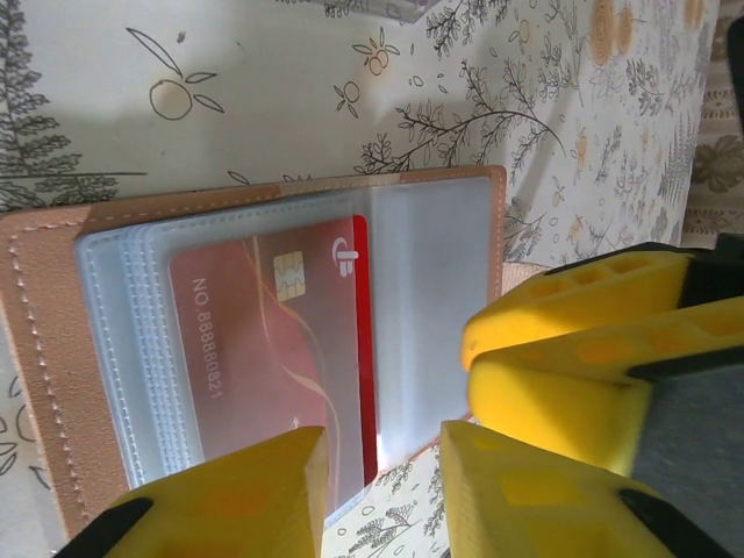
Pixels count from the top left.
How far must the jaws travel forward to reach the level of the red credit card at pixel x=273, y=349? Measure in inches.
About 0.8 inches.

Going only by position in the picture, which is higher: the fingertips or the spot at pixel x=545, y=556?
In the picture, the fingertips appear higher than the spot at pixel x=545, y=556.

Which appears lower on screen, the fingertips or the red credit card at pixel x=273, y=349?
The fingertips are lower in the 2D image.

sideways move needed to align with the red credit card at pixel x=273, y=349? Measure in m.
About 0.026 metres to the left.

